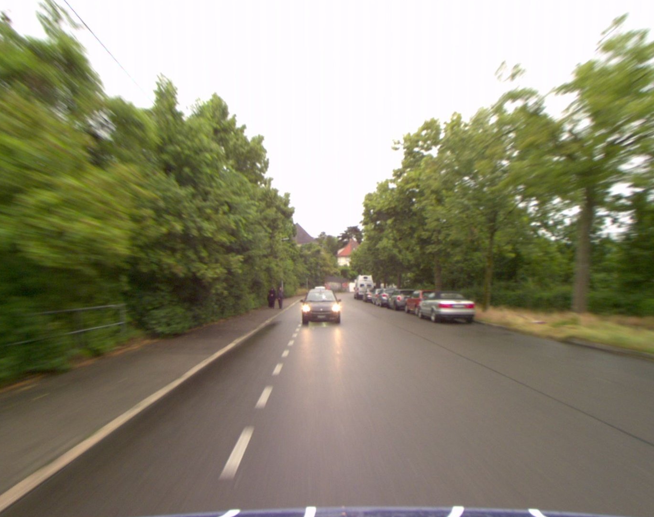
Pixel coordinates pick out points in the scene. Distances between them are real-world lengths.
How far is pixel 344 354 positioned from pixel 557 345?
640cm

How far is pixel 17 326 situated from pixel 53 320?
1430 millimetres

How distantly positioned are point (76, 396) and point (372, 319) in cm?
1583

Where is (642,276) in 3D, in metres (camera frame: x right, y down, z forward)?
(12.06, 0.75, 17.16)

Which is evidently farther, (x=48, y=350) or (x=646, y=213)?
(x=646, y=213)

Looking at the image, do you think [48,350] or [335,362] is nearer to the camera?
[48,350]

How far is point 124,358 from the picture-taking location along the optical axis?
376 inches

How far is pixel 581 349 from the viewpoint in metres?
11.4

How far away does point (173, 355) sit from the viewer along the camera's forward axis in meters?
10.1

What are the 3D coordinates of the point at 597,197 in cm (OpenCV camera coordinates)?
(738, -162, 1236)

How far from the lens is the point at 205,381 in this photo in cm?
760

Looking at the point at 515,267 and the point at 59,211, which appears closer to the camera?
the point at 59,211

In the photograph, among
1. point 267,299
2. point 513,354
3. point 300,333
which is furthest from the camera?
point 267,299

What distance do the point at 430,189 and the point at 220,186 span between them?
12.5m

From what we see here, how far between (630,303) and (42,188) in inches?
745

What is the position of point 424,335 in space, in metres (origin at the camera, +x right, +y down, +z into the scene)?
(3.07, 2.50, 13.90)

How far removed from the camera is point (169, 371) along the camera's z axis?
837cm

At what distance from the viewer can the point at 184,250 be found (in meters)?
12.4

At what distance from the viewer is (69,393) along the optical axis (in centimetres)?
651

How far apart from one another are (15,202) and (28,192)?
0.35 meters

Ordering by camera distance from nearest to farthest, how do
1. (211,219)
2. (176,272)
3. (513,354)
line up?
(513,354)
(176,272)
(211,219)

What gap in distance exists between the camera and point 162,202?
37.9 ft

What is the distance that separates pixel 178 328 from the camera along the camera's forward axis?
496 inches
